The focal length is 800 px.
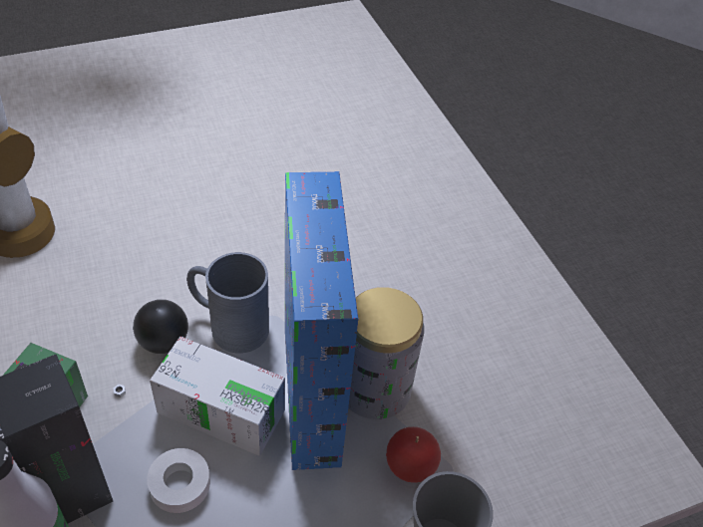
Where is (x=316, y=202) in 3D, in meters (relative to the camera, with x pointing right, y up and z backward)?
(-0.035, 0.060, -0.787)

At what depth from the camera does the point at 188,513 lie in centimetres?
85.6

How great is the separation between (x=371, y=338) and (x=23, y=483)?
35.8 centimetres

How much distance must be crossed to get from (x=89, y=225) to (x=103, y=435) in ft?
1.118

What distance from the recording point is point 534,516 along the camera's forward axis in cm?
88.1

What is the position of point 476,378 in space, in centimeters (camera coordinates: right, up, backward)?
(15.4, -14.2, -99.6)

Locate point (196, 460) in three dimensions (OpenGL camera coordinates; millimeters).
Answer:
(-170, -217, -876)

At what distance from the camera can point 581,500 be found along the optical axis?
89.7 cm

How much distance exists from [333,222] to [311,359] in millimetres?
134

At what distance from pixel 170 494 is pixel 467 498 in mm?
313

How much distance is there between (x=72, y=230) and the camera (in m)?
1.116

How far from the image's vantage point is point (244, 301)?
92.1cm

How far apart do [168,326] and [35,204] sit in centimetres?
30.8

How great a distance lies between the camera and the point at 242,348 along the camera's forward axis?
3.243 feet

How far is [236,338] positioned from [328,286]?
0.290 meters

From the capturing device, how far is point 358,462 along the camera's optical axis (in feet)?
2.979

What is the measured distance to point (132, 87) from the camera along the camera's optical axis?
4.394 ft

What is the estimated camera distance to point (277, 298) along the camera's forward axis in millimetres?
1059
